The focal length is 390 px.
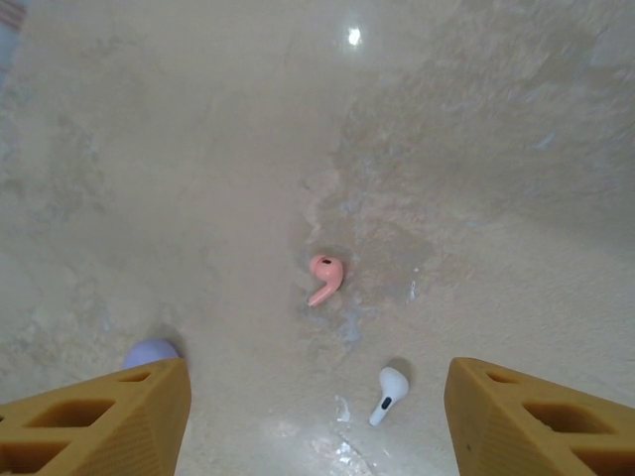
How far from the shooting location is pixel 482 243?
19.7 cm

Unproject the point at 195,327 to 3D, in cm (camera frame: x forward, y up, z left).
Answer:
(27.9, -6.5, 8.9)

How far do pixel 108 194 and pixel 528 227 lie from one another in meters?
0.335

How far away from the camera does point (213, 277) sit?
278 millimetres

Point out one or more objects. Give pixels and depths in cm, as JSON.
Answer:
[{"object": "loose pink earbud", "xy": [324, 276], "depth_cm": 22.3}, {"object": "white earbud", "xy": [389, 392], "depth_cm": 19.7}]

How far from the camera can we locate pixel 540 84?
194 millimetres

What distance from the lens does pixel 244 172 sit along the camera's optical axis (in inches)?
10.92

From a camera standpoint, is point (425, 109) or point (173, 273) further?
point (173, 273)

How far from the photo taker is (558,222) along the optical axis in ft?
0.599

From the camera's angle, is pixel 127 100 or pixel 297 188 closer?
pixel 297 188

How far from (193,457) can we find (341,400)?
123 millimetres

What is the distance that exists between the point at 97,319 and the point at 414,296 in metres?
0.275

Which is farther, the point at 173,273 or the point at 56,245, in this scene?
the point at 56,245

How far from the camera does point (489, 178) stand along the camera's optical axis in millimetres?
200

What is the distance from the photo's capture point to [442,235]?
20.7 centimetres

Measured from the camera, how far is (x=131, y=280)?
12.55 inches

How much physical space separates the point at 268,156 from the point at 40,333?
296 mm

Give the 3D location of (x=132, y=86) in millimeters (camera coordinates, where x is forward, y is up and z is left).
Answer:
(355, 139, 172)
